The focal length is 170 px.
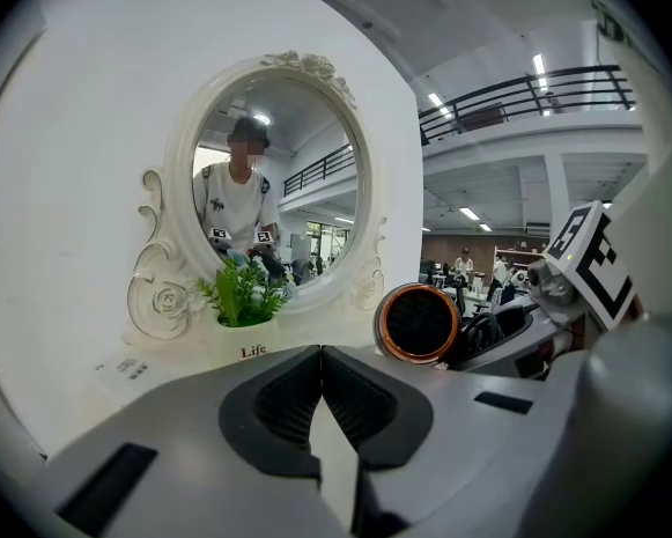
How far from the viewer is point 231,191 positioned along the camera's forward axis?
0.303 meters

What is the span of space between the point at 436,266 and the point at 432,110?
179.93 inches

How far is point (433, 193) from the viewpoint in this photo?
141.22 inches

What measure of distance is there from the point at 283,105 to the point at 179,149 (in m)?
0.285

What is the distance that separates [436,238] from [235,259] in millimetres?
6698

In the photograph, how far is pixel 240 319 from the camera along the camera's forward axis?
10.26 inches

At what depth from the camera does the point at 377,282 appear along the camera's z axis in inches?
22.52

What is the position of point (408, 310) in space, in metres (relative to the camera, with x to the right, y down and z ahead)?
(0.053, 0.030, 0.121)

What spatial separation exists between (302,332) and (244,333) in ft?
0.644

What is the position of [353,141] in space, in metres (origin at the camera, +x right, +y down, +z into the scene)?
(0.060, -0.399, 0.470)

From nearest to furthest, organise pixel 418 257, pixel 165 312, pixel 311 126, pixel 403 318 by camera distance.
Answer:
pixel 403 318 → pixel 165 312 → pixel 311 126 → pixel 418 257

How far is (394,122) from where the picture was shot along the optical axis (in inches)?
22.95

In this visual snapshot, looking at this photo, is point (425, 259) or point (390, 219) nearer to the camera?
point (390, 219)

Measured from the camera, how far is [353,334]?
532mm

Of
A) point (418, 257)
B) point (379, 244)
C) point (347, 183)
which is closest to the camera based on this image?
point (347, 183)

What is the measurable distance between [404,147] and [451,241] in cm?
621.6

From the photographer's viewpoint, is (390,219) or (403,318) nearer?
(403,318)

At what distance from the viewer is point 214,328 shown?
0.232 meters

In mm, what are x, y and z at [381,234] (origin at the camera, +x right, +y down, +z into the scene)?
(148, -112, 554)

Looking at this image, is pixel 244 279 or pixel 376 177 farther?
pixel 376 177

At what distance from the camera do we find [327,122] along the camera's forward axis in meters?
0.417

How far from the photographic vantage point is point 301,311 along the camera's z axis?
40.9 centimetres

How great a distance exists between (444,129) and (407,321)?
152.61 inches
